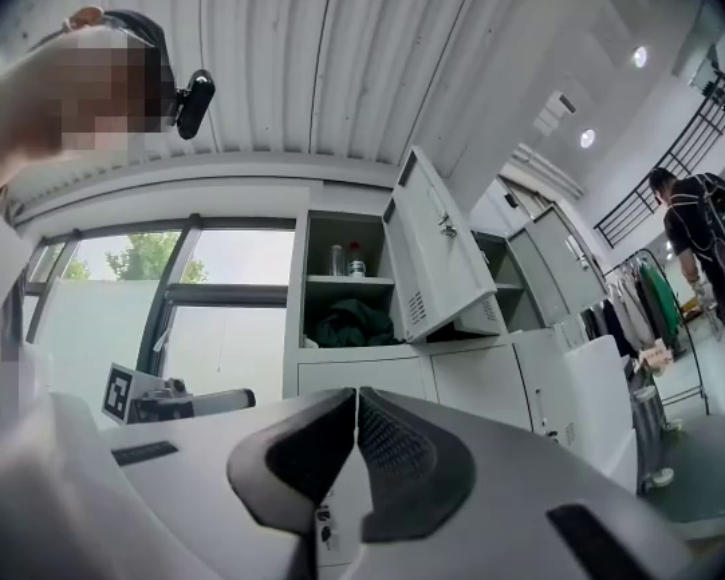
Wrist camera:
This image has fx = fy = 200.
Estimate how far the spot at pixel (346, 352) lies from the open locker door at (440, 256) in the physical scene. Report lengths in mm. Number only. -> 270
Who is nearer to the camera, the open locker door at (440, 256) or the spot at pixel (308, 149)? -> open locker door at (440, 256)
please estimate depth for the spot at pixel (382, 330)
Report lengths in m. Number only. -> 0.594
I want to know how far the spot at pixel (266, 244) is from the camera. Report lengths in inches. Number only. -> 56.8
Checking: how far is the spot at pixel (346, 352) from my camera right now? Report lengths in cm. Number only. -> 41.4
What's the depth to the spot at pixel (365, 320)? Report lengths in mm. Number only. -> 570
